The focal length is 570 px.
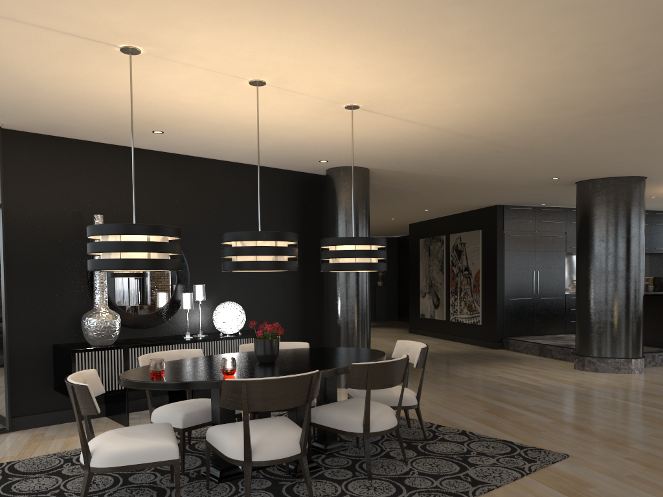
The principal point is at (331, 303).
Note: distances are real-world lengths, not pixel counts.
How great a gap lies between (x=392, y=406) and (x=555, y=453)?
1.28m

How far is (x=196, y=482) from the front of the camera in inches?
149

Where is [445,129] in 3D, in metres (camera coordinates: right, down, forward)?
(1.05, -1.61, 5.29)

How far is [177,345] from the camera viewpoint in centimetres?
560

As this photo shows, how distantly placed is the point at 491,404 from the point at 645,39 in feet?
12.6

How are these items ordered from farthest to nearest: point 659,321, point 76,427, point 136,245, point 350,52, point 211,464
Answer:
point 659,321, point 76,427, point 211,464, point 350,52, point 136,245

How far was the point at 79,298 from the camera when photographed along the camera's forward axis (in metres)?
5.57

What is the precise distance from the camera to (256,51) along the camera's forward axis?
3458mm

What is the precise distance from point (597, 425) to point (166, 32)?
4.71 m

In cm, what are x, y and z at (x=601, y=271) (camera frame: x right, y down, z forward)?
(379, -45, 804)

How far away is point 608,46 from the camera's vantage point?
136 inches

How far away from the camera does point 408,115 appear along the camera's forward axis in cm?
484

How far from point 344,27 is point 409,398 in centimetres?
279

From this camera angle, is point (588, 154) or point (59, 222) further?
point (588, 154)

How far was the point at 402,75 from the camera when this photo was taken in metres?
3.89

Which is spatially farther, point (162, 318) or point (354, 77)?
point (162, 318)

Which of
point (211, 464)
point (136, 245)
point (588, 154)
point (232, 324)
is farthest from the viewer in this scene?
point (588, 154)

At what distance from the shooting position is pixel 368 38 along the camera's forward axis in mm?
3289

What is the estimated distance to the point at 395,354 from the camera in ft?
16.8

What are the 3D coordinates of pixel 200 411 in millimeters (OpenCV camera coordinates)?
(-931, 767, 4058)

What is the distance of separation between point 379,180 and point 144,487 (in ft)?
18.2

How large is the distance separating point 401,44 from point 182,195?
3.52 m

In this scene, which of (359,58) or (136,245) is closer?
(136,245)
